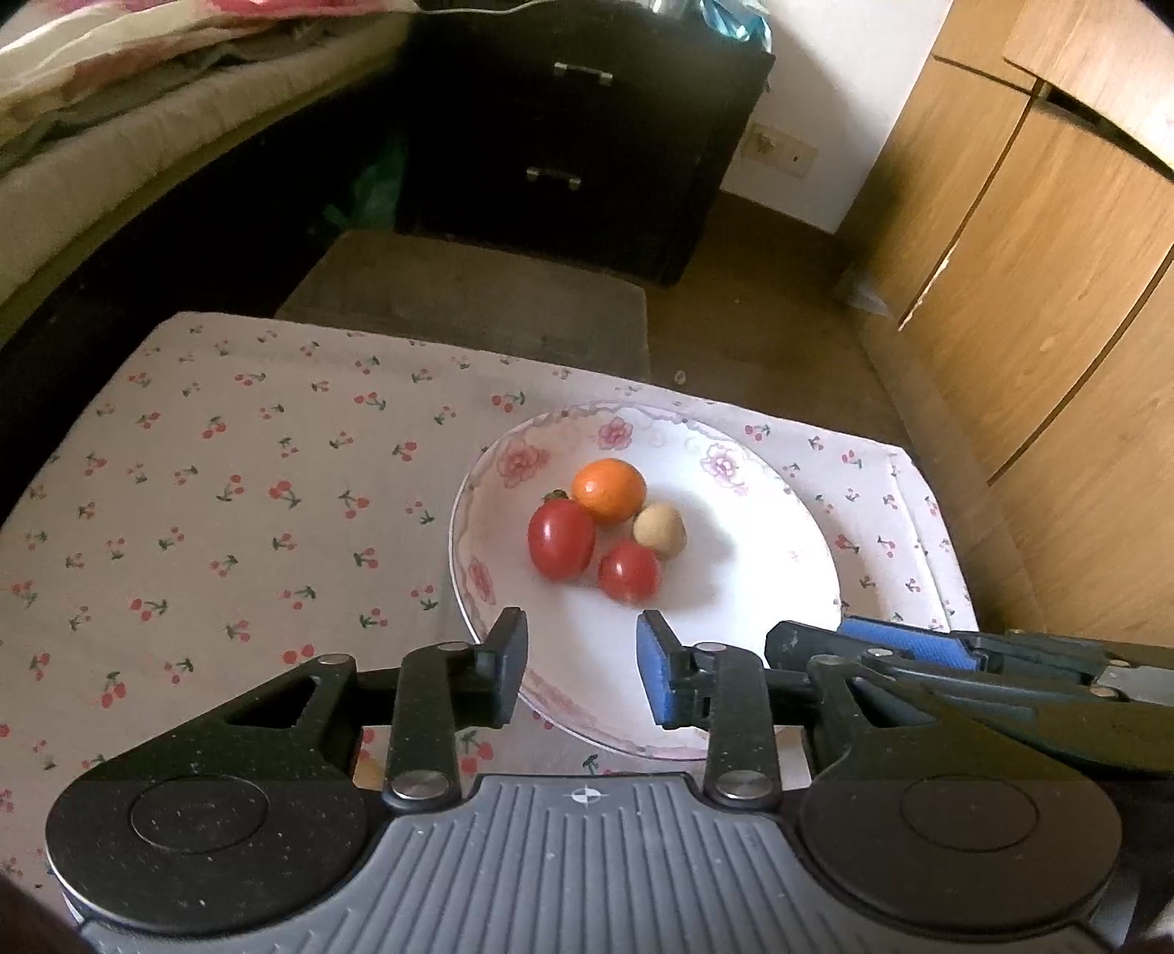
- the white plate seen at <756, 564> distance from lens (cm): 28
- the red tomato seen at <560, 534> width across (cm): 3
- the orange seen at <609, 488> observed depth (cm): 26
